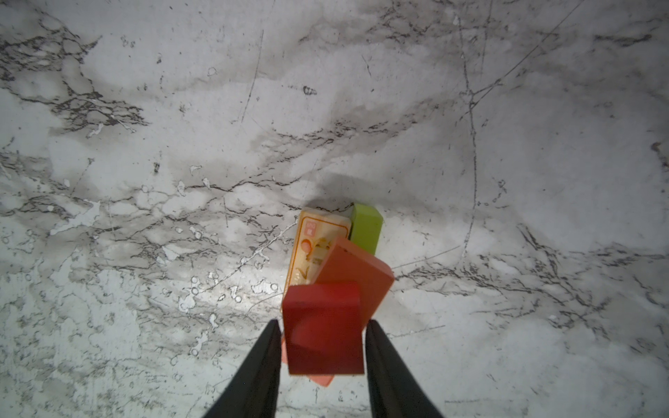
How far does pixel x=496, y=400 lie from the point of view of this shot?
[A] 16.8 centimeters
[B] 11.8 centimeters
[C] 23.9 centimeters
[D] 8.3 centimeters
[A] 16.8 centimeters

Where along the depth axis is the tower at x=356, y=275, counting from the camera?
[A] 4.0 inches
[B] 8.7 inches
[A] 4.0 inches

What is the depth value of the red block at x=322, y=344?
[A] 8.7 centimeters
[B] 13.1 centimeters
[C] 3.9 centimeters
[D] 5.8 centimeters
[A] 8.7 centimeters

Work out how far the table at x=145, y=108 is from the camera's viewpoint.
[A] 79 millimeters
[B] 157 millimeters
[B] 157 millimeters

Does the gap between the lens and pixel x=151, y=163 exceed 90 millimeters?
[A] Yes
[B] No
[A] Yes

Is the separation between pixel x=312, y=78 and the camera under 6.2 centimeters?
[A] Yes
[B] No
[B] No

